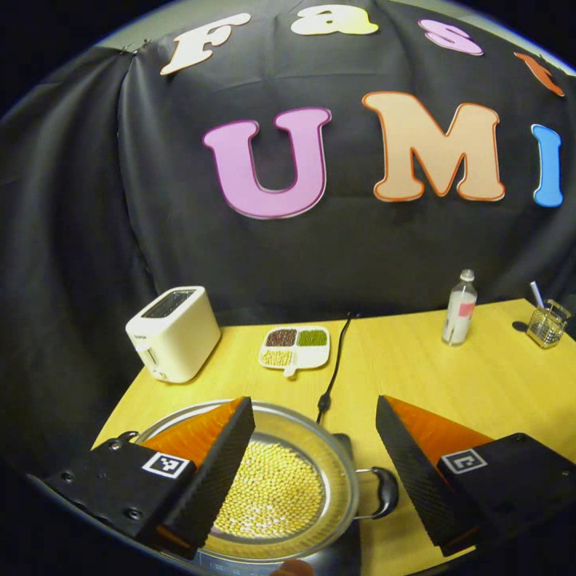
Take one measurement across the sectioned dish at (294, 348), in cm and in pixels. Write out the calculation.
Actual size: about 15.6 cm
Edges: (259, 352), (328, 350)
Size in the image = sqrt((328 - 259)^2 + (352 - 350)^2) = 69 px
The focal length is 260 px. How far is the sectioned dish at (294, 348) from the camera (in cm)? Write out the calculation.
Depth = focal length * actual size / size in the image = 260 * 15.6 / 69 = 58.8 cm
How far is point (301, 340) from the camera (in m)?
0.585
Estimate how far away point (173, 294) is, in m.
0.574
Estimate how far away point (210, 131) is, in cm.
47.9
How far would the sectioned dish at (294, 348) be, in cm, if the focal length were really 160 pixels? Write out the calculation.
Depth = focal length * actual size / size in the image = 160 * 15.6 / 69 = 36.2 cm
